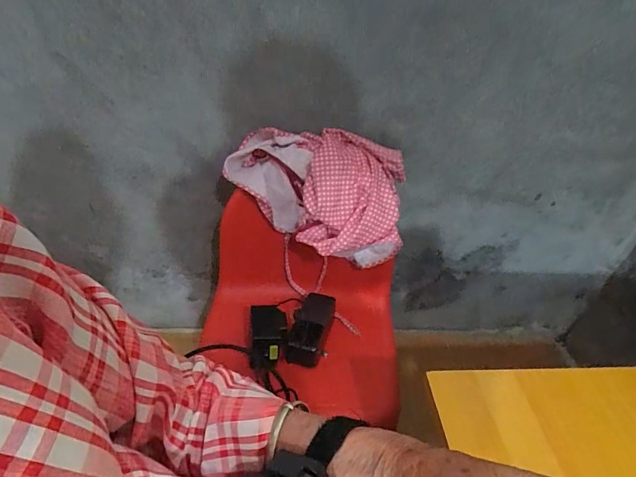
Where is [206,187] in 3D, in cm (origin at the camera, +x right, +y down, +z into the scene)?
(-22.6, -10.4, 80.1)

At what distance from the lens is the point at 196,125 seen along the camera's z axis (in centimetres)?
68.6

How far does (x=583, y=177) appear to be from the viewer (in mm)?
784

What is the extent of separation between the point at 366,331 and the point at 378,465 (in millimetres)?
517

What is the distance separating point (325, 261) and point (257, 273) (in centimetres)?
13.7

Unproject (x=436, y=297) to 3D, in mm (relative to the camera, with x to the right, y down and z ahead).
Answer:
(305, 152, 1016)

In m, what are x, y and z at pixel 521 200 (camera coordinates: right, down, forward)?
(0.423, -0.079, 0.819)

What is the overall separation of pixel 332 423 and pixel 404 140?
626 mm

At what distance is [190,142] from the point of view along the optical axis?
2.344 ft

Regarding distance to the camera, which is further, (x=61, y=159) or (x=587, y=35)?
(x=61, y=159)

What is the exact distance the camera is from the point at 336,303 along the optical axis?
2.455ft

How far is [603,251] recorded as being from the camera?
2.946 feet

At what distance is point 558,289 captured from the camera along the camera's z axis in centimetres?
98.8

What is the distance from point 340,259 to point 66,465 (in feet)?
1.987

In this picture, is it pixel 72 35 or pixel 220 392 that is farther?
pixel 72 35

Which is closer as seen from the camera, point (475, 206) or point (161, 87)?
point (161, 87)

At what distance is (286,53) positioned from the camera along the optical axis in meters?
0.556

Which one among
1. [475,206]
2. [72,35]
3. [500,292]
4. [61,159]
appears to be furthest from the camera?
[500,292]

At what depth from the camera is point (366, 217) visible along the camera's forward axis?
64.9 cm

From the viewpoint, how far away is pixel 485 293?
1006 mm

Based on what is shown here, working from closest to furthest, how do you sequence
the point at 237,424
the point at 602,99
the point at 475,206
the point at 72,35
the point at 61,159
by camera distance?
1. the point at 237,424
2. the point at 72,35
3. the point at 602,99
4. the point at 61,159
5. the point at 475,206

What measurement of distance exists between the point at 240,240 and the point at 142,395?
511 mm

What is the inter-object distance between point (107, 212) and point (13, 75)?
0.920 ft
